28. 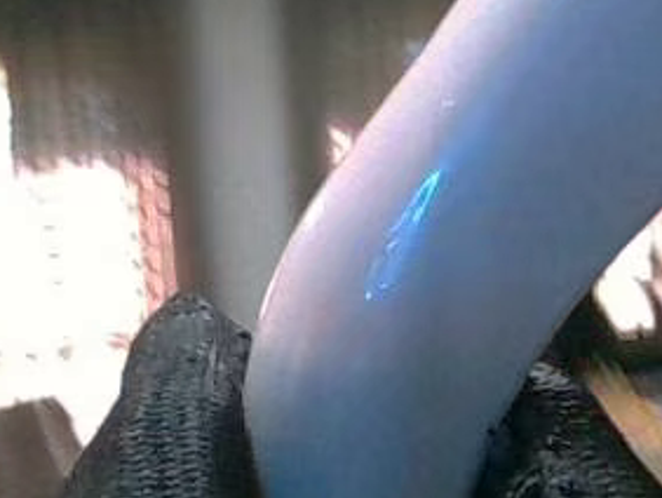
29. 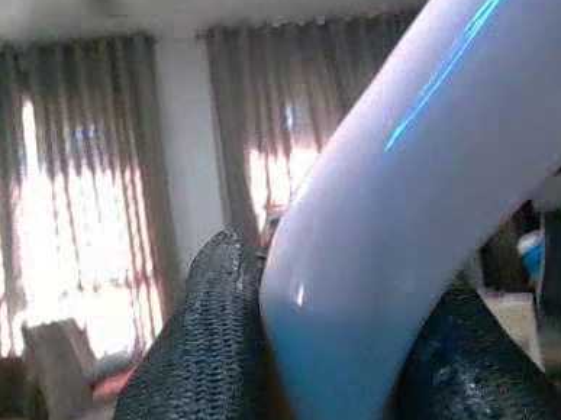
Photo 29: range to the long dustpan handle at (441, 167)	6.7 cm.
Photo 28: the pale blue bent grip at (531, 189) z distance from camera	7.2 cm.
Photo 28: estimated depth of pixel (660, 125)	7.5 cm.
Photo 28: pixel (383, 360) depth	7.1 cm.
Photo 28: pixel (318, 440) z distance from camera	7.2 cm.
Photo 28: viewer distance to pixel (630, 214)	7.6 cm.
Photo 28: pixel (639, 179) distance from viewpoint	7.6 cm.
